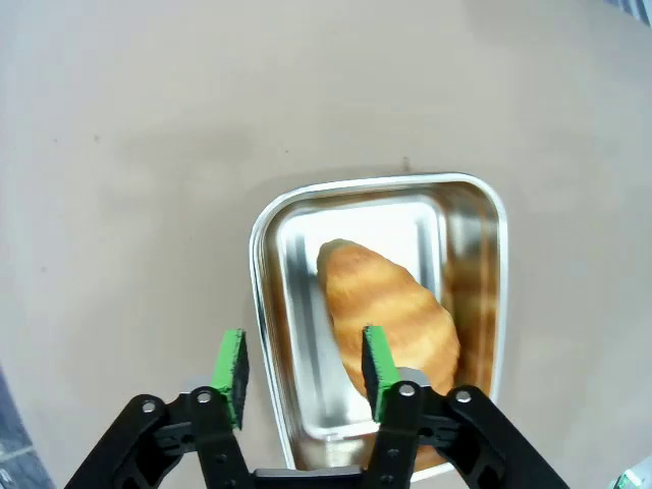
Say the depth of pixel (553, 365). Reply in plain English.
The camera is separated from pixel (553, 365) by 27.0 cm.
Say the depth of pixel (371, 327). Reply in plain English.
The camera is separated from pixel (371, 327) by 14.4 cm.
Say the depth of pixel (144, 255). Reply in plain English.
The camera is separated from pixel (144, 255) by 20.9 cm.
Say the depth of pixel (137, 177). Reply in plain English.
The camera is separated from pixel (137, 177) by 19.9 cm.
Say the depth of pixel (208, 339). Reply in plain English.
The camera is separated from pixel (208, 339) by 22.5 cm.
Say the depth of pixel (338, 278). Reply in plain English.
The camera is separated from pixel (338, 278) by 20.0 cm.
